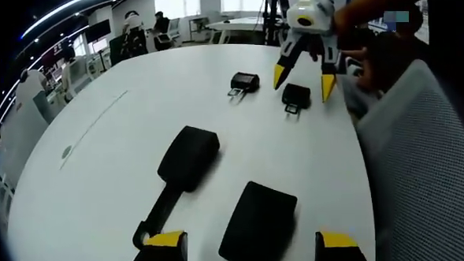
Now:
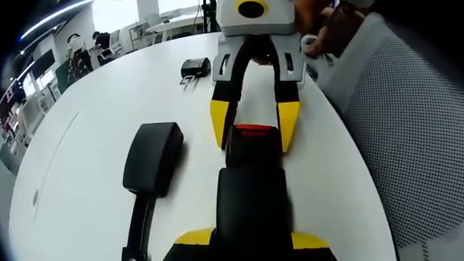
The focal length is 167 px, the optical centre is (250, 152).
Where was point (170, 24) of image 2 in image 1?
[230, 24]
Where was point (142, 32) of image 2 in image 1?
[202, 26]
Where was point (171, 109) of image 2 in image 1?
[215, 118]
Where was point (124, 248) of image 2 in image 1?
[141, 222]
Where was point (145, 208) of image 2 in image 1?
[171, 196]
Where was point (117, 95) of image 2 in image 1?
[168, 86]
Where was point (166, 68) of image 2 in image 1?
[218, 73]
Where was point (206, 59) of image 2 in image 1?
[256, 76]
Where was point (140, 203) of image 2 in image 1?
[168, 191]
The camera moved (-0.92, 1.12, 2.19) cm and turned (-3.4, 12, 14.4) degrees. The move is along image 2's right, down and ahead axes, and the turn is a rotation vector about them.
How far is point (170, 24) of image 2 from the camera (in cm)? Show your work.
Match in image 1: (230, 24)
Lens distortion: too large to triangulate
Depth ≈ 129.8 cm
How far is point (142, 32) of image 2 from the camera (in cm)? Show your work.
Match in image 1: (202, 26)
Lens distortion: too large to triangulate
Depth ≈ 260.7 cm
